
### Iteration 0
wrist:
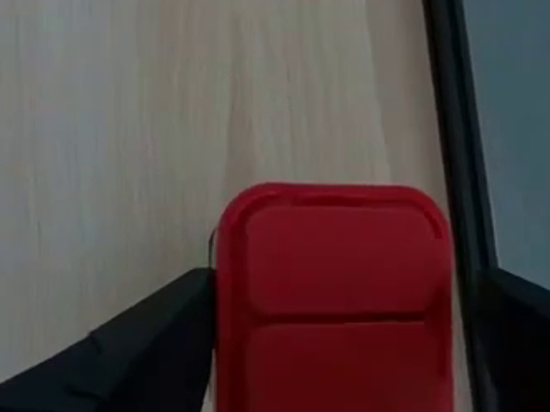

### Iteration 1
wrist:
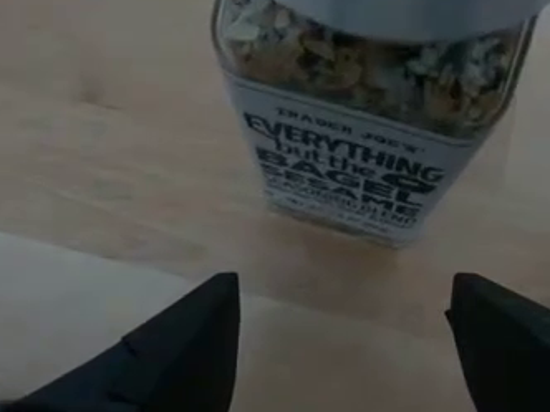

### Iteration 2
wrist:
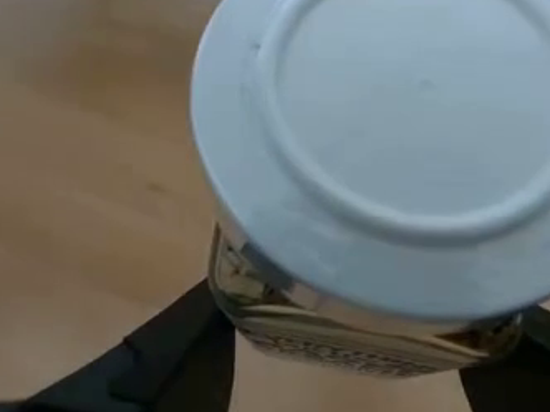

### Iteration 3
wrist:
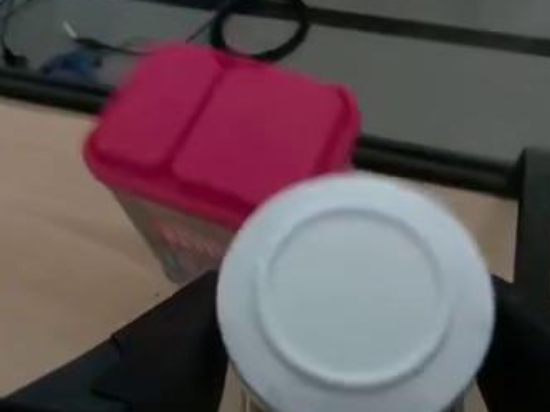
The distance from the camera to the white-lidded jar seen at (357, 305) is 77 millimeters.
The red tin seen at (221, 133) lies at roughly 137 millimeters from the camera.
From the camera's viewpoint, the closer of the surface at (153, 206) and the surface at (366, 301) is the surface at (366, 301).
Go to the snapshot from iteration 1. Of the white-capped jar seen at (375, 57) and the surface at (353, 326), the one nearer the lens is the white-capped jar seen at (375, 57).
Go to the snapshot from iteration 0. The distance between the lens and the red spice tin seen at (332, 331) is 103 millimeters.
